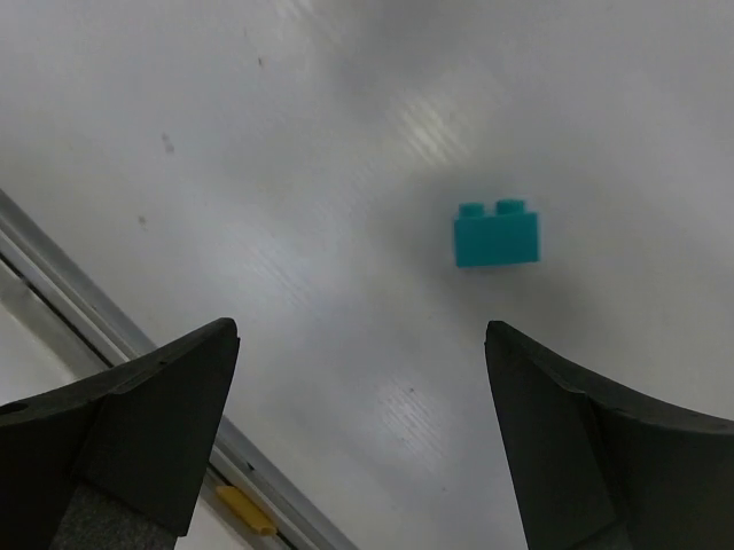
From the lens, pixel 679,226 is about 187 millimeters away.
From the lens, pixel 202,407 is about 120 millimeters away.
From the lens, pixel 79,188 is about 222 millimeters away.
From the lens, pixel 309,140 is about 202 millimeters away.
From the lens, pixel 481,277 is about 203 millimeters away.
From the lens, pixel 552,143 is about 188 millimeters away.
